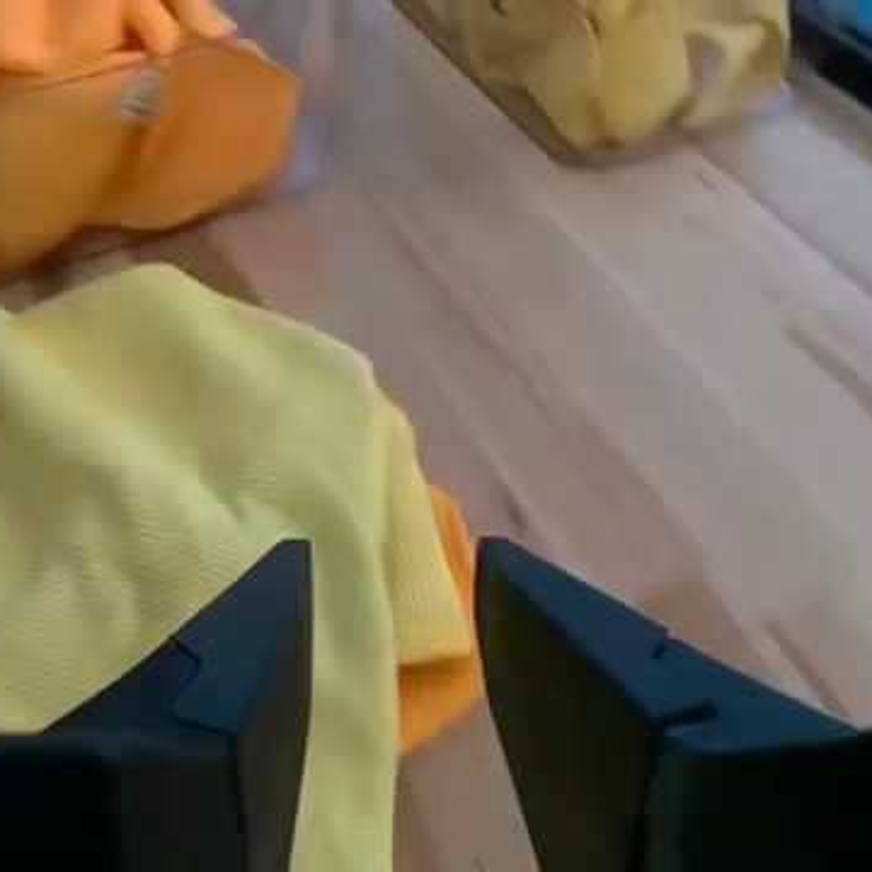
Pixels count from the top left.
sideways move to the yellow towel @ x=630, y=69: right 0.120 metres
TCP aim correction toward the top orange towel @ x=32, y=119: left 0.123 metres, up 0.064 metres
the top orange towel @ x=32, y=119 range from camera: 0.292 metres
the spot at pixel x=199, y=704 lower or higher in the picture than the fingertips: lower
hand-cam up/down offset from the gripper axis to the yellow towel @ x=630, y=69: up 0.087 metres
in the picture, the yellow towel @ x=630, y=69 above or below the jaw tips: above
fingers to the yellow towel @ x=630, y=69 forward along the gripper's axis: 0.283 metres
